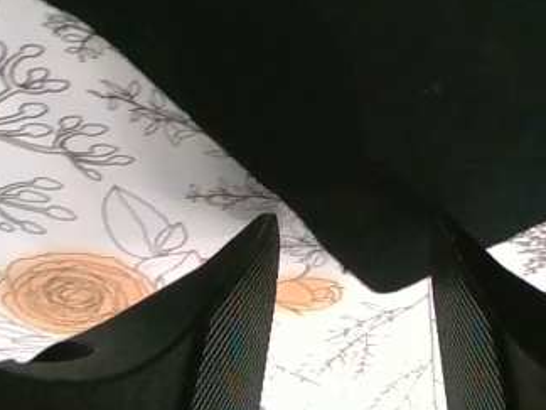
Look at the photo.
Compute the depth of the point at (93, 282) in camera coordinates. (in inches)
6.8 inches

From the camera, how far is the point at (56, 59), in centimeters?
11.9 centimeters

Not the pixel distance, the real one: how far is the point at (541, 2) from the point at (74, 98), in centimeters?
8.6 centimeters

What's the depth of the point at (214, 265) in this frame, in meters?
0.113 meters

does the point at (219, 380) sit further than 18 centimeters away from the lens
no

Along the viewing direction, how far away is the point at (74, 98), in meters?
0.126 meters

